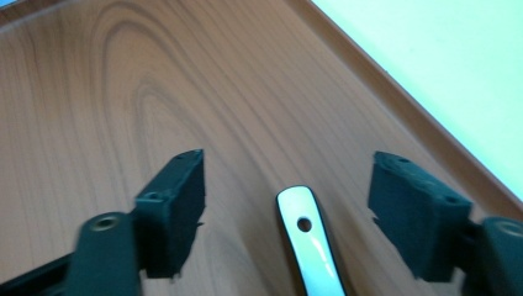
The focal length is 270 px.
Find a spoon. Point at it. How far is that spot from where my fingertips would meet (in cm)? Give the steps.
Where the fingertips would meet: at (282, 163), depth ≈ 11.2 cm
Spoon: at (308, 237), depth ≈ 11.0 cm
Ahead = object depth - fingertip depth = 11.0 - 11.2 = -0.2 cm
Right of the fingertips ≈ 1.1 cm
Down from the fingertips ≈ 3.0 cm
Distance = √(ahead² + right² + down²) = √((-0.2)² + 1.1² + 3.0²) = 3.2 cm
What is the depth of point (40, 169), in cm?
15.2
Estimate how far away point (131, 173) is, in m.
0.14
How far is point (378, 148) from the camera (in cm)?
13.4
